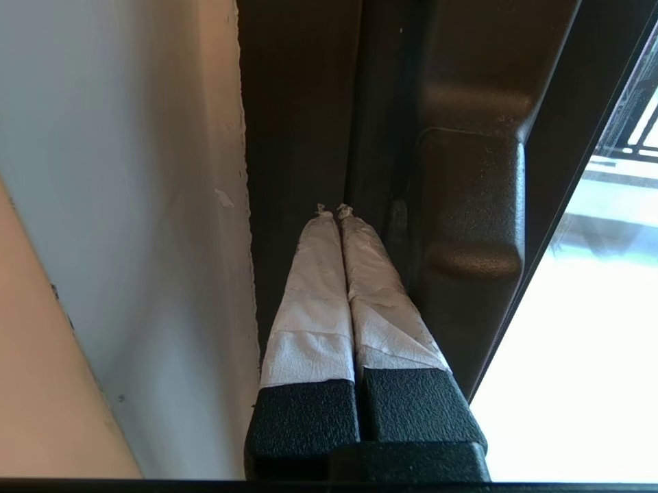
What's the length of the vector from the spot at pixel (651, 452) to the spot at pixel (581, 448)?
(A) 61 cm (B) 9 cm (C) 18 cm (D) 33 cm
(C)
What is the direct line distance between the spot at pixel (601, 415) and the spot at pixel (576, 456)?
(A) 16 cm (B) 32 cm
(A)
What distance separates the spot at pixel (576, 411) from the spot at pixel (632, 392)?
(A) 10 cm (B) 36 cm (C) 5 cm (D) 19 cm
(D)
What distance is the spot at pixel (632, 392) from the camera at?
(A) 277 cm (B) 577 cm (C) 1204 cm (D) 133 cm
(D)
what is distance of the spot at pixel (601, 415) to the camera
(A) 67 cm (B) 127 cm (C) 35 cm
(B)
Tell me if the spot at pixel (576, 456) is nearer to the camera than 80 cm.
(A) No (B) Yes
(A)
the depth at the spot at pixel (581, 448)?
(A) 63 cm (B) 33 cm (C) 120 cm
(C)
